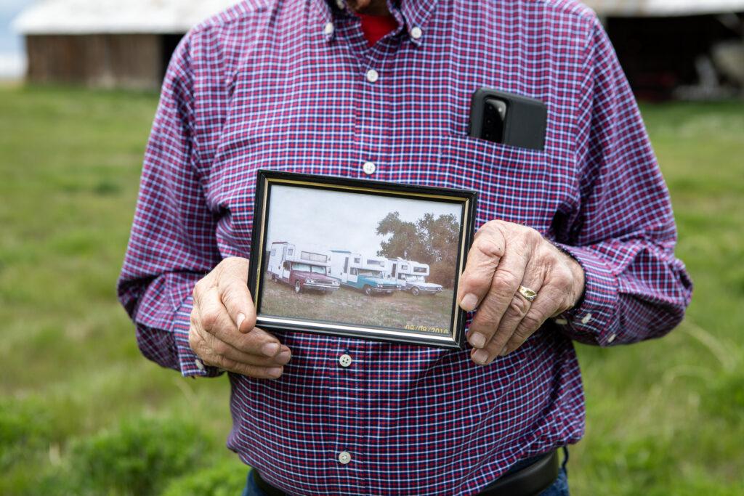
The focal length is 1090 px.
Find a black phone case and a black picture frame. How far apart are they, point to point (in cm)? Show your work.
Black phone case: pixel (516, 120), depth ≈ 112.9 cm
Black picture frame: pixel (346, 328), depth ≈ 98.7 cm
Gap in the image plane ≈ 26.7 cm
Depth gap = 112.9 - 98.7 = 14.2 cm
Total distance = √(gap in the image plane² + depth gap²) = √(26.7² + 14.2²) = 30.2 cm
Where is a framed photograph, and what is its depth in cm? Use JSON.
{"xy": [360, 257], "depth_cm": 98.8}
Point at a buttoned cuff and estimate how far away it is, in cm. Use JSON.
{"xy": [592, 301], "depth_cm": 108.3}
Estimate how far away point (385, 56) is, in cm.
114.1
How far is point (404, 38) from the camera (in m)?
1.150
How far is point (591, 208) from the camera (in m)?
1.173
